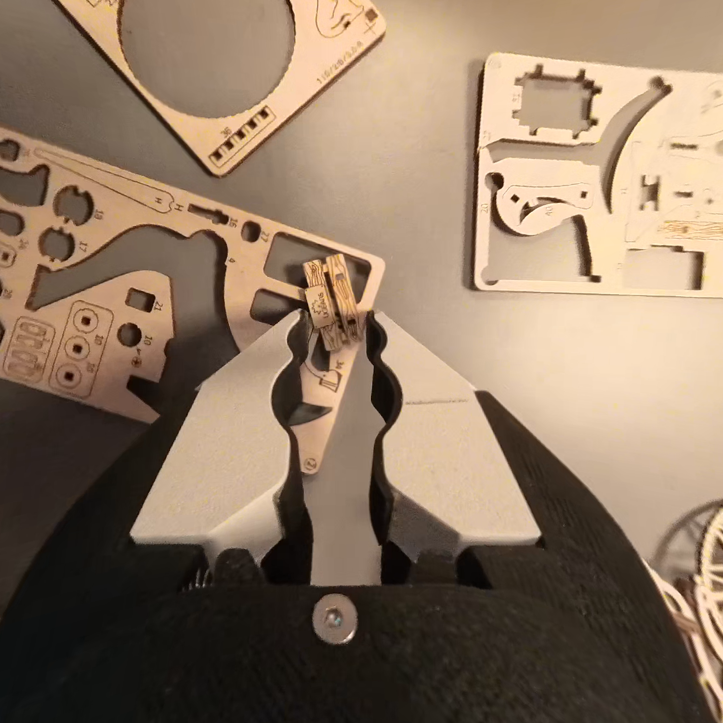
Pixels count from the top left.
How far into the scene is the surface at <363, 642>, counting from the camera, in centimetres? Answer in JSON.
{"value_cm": 4.9}

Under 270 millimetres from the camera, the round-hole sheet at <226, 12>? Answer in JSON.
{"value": true}

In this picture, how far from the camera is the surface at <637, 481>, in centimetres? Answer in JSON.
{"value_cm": 18.0}

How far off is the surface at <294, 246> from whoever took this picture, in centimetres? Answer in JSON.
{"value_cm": 15.4}

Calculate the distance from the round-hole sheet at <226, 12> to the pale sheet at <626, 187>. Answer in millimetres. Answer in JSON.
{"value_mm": 175}

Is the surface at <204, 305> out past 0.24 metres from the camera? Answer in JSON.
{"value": false}

